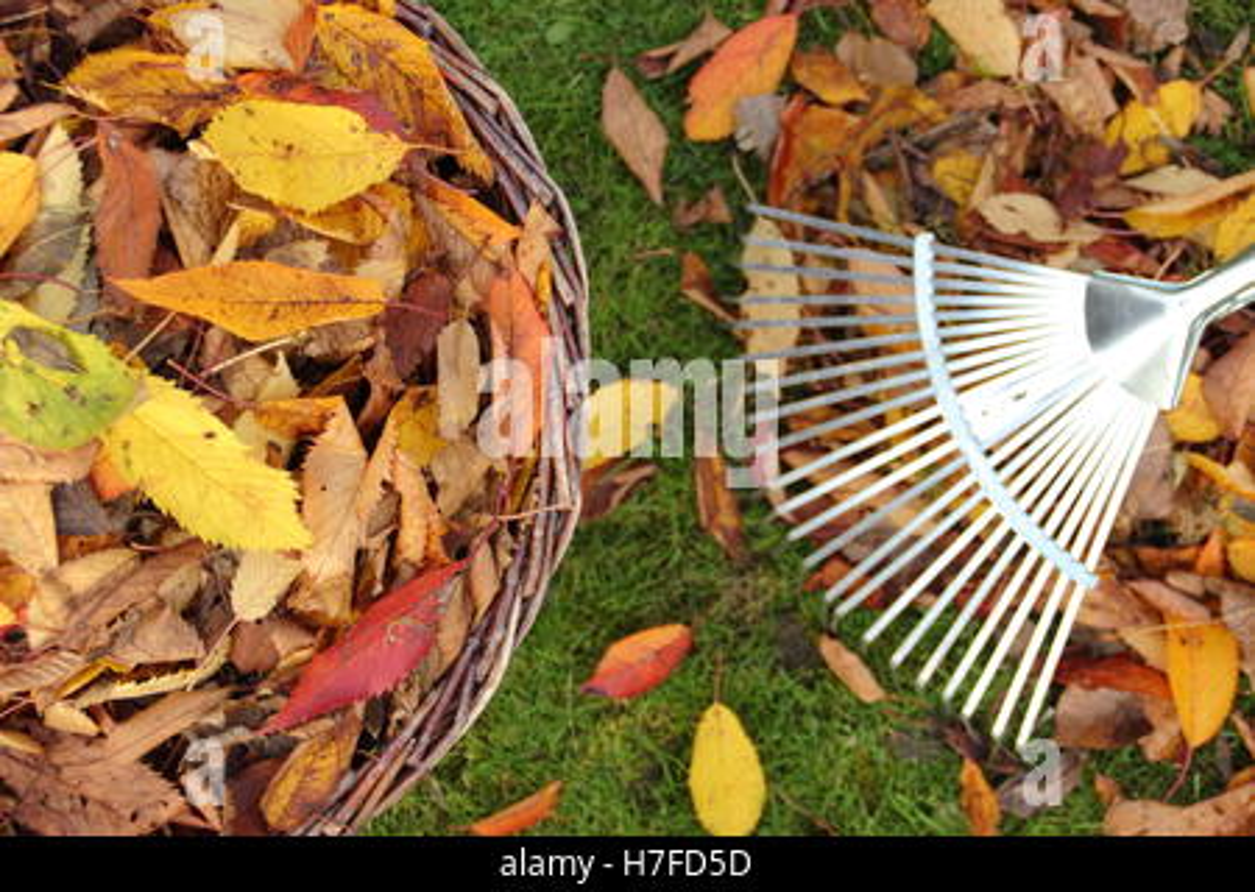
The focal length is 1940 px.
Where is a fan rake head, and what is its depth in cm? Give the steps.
Pixel: (949, 447)
Edges: (860, 229), (1033, 731)
Apparent size = √((1033 − 860)² + (731 − 229)²) = 531 px
Actual size ≈ 31.6 cm
Distance from the camera = focal length × actual size ÷ apparent size = 1940 × 31.6 ÷ 531 = 115.5 cm
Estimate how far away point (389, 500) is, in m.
0.995
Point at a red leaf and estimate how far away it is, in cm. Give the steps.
Pixel: (372, 650)
Edges: (263, 731), (464, 567)
Apparent size = √((464 − 263)² + (731 − 567)²) = 259 px
Actual size ≈ 13.2 cm
Distance from the camera = focal length × actual size ÷ apparent size = 1940 × 13.2 ÷ 259 = 98.9 cm
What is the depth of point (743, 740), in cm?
123.8
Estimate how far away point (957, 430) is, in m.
1.127
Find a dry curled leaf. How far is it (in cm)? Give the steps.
Pixel: (634, 132)
Edges: (612, 71), (662, 202)
Apparent size = √((662 − 612)² + (202 − 71)²) = 140 px
Actual size ≈ 8.9 cm
Distance from the camera = focal length × actual size ÷ apparent size = 1940 × 8.9 ÷ 140 = 123.3 cm
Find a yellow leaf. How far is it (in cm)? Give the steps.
Pixel: (260, 296)
Edges: (112, 280), (383, 302)
Apparent size = √((383 − 112)² + (302 − 280)²) = 272 px
Actual size ≈ 13.2 cm
Distance from the camera = focal length × actual size ÷ apparent size = 1940 × 13.2 ÷ 272 = 94.1 cm
